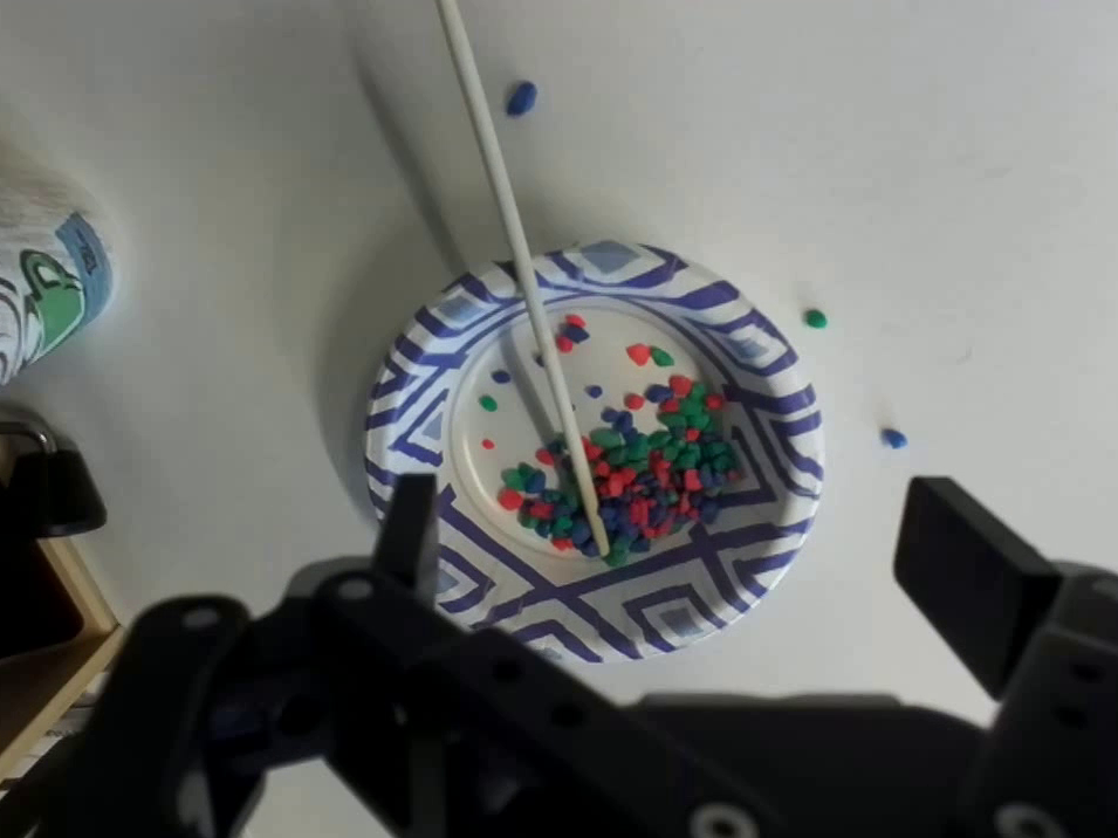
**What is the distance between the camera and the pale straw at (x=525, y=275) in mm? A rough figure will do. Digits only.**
254

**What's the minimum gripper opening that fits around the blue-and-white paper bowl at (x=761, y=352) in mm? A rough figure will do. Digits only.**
149

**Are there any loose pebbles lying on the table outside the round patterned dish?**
Yes, a few loose pebbles are lying on the table outside the dish.

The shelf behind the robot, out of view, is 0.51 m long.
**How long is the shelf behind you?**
The shelf behind me is 0.51 m long.

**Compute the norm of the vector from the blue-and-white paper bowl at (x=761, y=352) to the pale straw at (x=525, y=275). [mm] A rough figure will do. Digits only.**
75

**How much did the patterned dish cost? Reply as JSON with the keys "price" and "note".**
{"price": null, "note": "The photo can't show what the dish cost, so I can't tell."}

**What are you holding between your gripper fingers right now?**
I don't see anything held between my gripper fingers, which are open.

